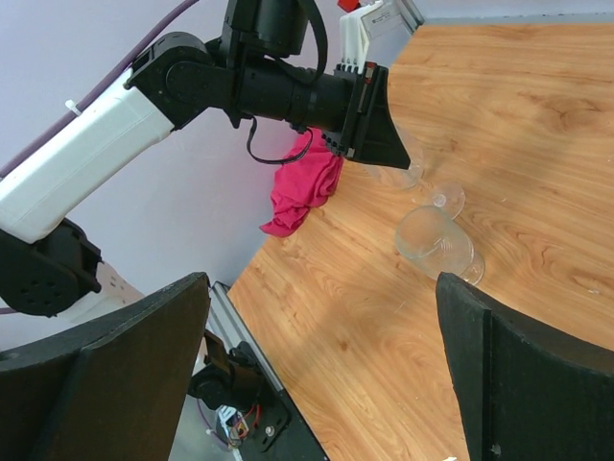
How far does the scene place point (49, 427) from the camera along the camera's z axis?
7.1 cm

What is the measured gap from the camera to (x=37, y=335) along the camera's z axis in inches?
31.95

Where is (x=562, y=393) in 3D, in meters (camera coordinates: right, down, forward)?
(0.041, 0.026, 0.063)

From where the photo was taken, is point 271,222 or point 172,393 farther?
point 271,222

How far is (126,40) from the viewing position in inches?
27.12

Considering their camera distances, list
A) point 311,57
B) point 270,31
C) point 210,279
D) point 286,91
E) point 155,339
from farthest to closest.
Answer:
point 210,279 → point 311,57 → point 286,91 → point 270,31 → point 155,339

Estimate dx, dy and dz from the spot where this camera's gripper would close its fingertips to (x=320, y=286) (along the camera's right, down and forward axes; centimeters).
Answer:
(2.0, 7.6, 54.9)

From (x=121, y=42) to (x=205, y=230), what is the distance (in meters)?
0.371

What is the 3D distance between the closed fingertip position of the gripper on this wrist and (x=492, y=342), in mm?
69

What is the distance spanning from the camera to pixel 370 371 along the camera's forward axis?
1.810 feet

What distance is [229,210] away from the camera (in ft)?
2.918

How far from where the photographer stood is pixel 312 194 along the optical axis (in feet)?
2.635

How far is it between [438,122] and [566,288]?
360mm

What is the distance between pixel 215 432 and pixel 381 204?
47.5cm

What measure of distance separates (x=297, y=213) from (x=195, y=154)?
0.746 feet

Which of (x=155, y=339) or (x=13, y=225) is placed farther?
(x=13, y=225)

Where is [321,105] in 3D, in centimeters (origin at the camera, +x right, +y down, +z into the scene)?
(1.5, -12.3, 40.5)

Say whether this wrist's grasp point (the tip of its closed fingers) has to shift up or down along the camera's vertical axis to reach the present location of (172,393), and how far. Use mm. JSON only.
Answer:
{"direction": "down", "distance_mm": 27}

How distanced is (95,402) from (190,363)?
0.173 ft

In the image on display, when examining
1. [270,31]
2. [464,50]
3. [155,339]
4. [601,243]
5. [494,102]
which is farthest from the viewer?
[464,50]

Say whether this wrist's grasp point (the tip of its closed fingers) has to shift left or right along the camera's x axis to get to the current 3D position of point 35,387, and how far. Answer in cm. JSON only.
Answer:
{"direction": "left", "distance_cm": 4.8}

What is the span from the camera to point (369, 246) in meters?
0.662

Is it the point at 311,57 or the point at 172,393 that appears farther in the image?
the point at 311,57

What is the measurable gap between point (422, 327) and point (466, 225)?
151 mm

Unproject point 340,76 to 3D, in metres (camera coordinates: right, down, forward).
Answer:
(0.034, -0.157, 0.417)

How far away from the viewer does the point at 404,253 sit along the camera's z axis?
0.459 m

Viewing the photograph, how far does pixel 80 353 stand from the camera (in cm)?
8.0
